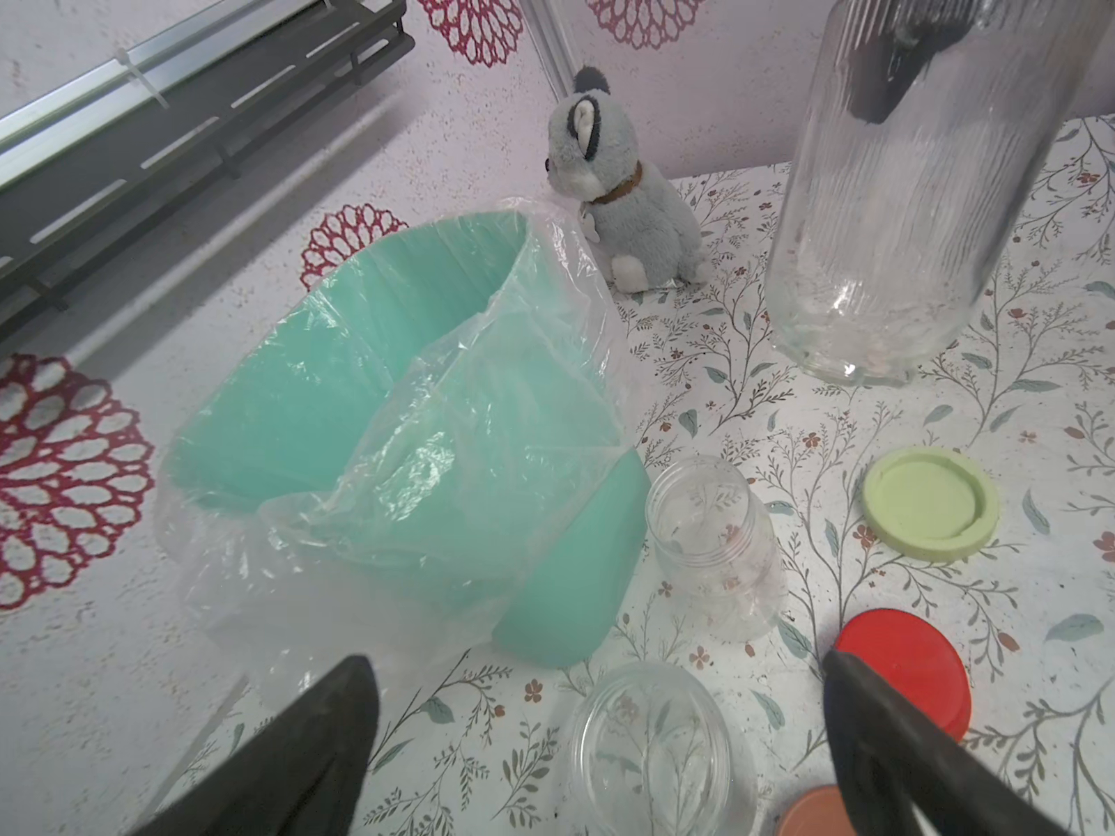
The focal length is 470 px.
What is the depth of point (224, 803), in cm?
5.8
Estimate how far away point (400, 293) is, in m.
0.362
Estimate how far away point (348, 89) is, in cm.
46.6
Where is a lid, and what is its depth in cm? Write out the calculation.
Position in the image: (929, 497)
Edges: (931, 447), (931, 559)
Size in the image = 559 - 447 = 112 px
True size ≈ 8.0 cm
Distance = focal length · true size / size in the image = 470 · 8.0 / 112 = 33.6 cm
